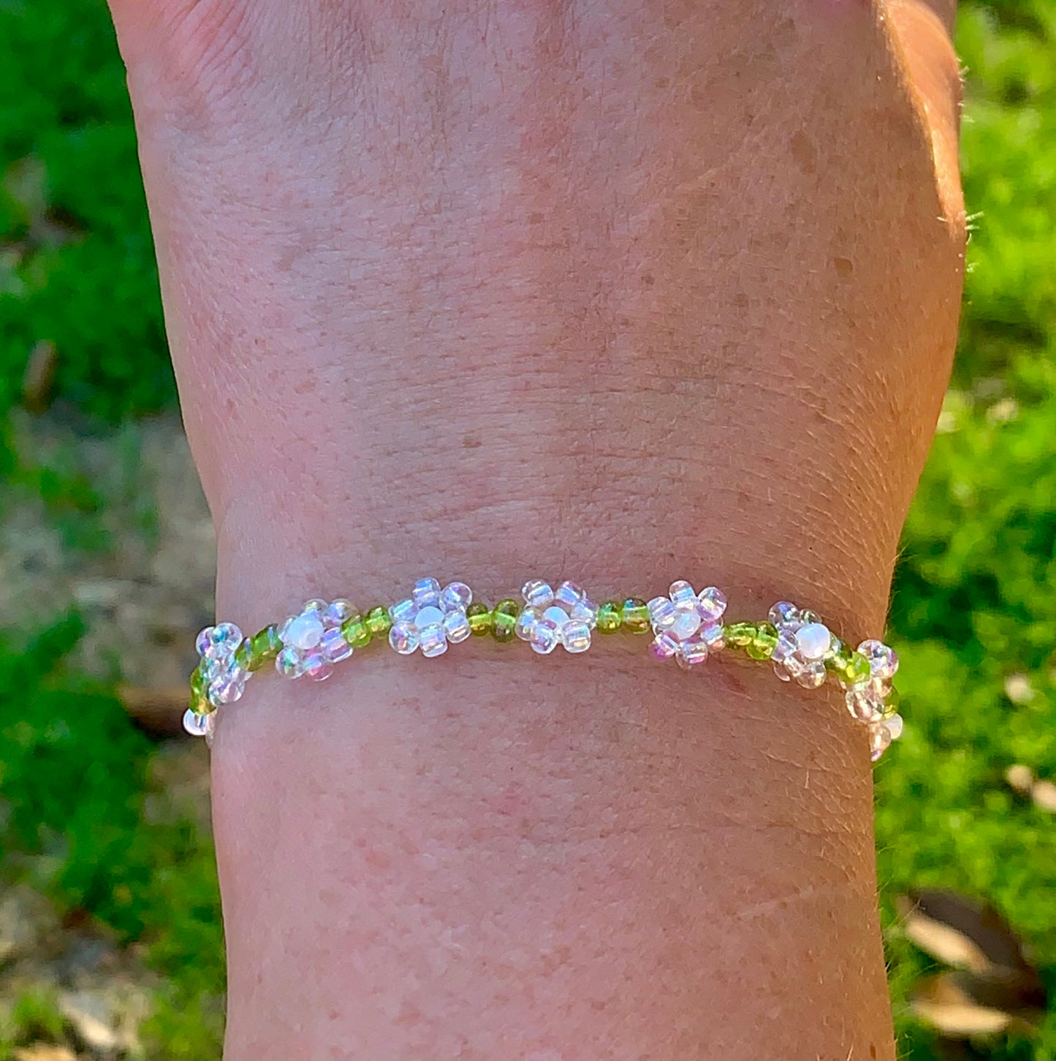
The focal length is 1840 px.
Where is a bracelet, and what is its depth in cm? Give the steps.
Position in the image: (549, 631)
Edge pixels: (199, 636), (894, 652)
Size in pixels = √((894 − 199)² + (652 − 636)²) = 695 px
True size ≈ 5.9 cm
Depth = focal length × true size / size in pixels = 1840 × 5.9 / 695 = 15.6 cm
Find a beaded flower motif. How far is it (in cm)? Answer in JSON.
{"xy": [431, 617], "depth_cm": 15.4}
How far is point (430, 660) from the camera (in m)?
0.156
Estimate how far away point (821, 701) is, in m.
0.162
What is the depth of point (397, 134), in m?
0.172
